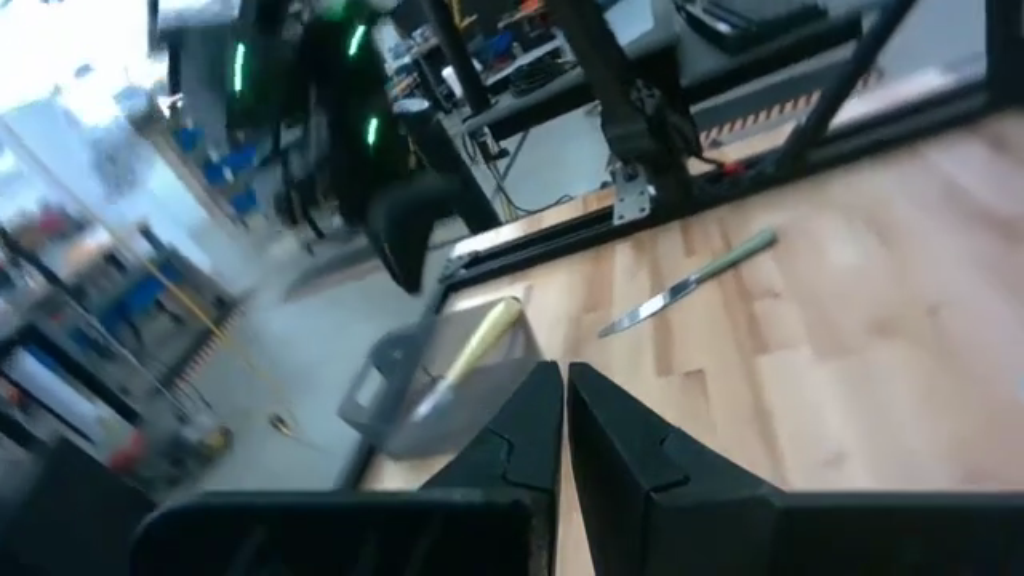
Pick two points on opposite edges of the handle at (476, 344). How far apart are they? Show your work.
Real span ≈ 11.8 cm
Edge pixels: (442, 382), (518, 299)
Apparent span = √((518 - 442)² + (382 - 299)²) = 113 px
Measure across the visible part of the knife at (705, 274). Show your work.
Real span ≈ 21.7 cm
Edge pixels: (604, 336), (775, 232)
Apparent span = √((775 - 604)² + (336 - 232)²) = 200 px
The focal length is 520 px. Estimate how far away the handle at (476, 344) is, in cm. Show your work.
Distance = focal length · real span / apparent span = 520 · 11.8 / 113 = 54.3 cm
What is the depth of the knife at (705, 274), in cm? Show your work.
Distance = focal length · real span / apparent span = 520 · 21.7 / 200 = 56.4 cm
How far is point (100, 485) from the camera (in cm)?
212.9
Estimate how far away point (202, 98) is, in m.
0.294
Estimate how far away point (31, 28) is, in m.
3.952
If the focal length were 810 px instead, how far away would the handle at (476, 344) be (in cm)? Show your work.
Distance = focal length · real span / apparent span = 810 · 11.8 / 113 = 84.6 cm
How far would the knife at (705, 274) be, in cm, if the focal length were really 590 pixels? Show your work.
Distance = focal length · real span / apparent span = 590 · 21.7 / 200 = 64.0 cm
